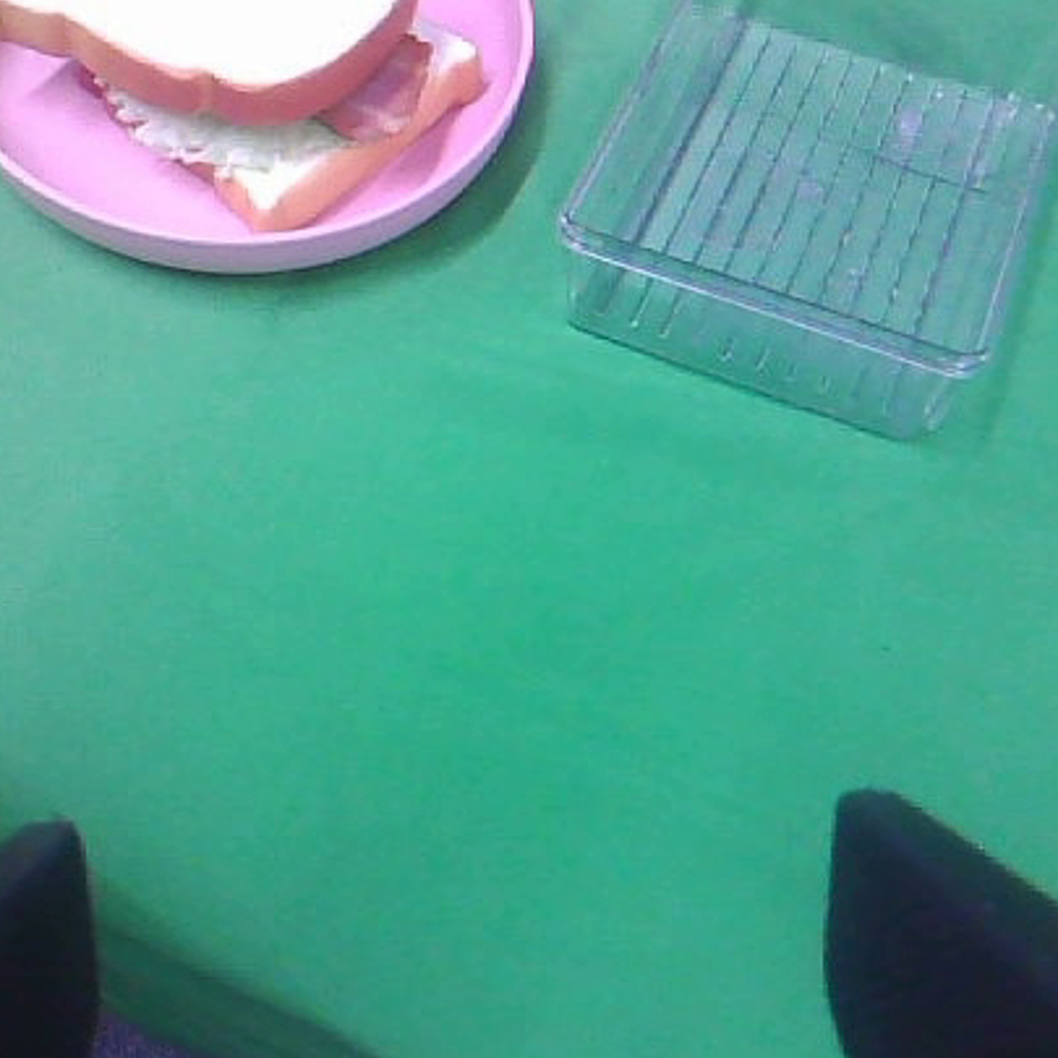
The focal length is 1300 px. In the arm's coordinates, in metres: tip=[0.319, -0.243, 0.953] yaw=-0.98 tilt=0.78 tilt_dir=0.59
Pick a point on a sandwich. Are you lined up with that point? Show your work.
Sandwich: pixel (280, 90)
Going straight down, the gripper lands at: (421, 1046)
Gap right in the image ≈ -0.046 m
Gap up in the image ≈ 0.285 m
Image right, in the arm's axes = (cos(yaw), sin(yaw)) = (cos(-0.98), sin(-0.98)) = (0.557, -0.830)
Image up, in the arm's axes = (-sin(yaw), cos(yaw)) = (0.830, 0.557)
Move = gap right × image right + gap up × image up = -0.046 × (0.557, -0.830) + 0.285 × (0.830, 0.557) = (0.211, 0.197) m
New position = tip + move = (0.319, -0.243) + (0.211, 0.197) = (0.530, -0.046) m
Length of the move = √(0.211² + 0.197²) = 0.289 m
Lined up (within 0.02 m)? 0.289 ≥ 0.02, so no
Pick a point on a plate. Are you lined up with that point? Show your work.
Plate: pixel (37, 121)
Going straight down, the gripper lands at: (421, 1046)
Gap right in the image ≈ -0.136 m
Gap up in the image ≈ 0.309 m
Image right, in the arm's axes = (cos(yaw), sin(yaw)) = (cos(-0.98), sin(-0.98)) = (0.557, -0.830)
Image up, in the arm's axes = (-sin(yaw), cos(yaw)) = (0.830, 0.557)
Move = gap right × image right + gap up × image up = -0.136 × (0.557, -0.830) + 0.309 × (0.830, 0.557) = (0.181, 0.285) m
New position = tip + move = (0.319, -0.243) + (0.181, 0.285) = (0.500, 0.042) m
Length of the move = √(0.181² + 0.285²) = 0.338 m
Lined up (within 0.02 m)? 0.338 ≥ 0.02, so no
